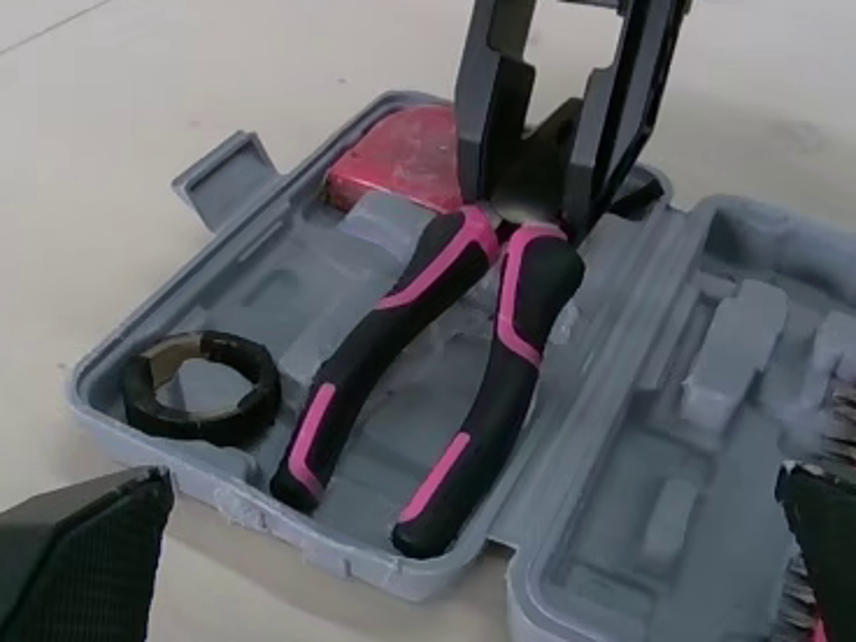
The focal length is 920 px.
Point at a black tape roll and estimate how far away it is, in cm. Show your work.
Position in the image: (236, 424)
Edge pixels: (123, 375), (280, 397)
Size in pixels = √((280 − 123)² + (397 − 375)²) = 159 px
Real size ≈ 4.4 cm
Distance from the camera = focal length × real size ÷ size in pixels = 920 × 4.4 ÷ 159 = 25.5 cm
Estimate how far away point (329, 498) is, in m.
0.24
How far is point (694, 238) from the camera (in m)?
0.31
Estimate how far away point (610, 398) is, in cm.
25.5
